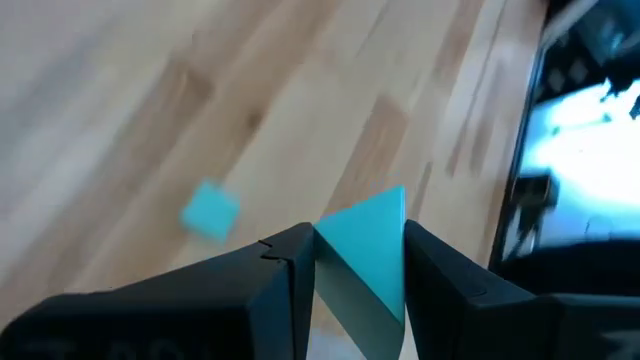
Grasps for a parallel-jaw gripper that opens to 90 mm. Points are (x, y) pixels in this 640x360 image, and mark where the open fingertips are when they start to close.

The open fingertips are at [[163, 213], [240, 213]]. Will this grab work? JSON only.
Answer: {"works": true}

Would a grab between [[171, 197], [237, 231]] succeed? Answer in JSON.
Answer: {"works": true}

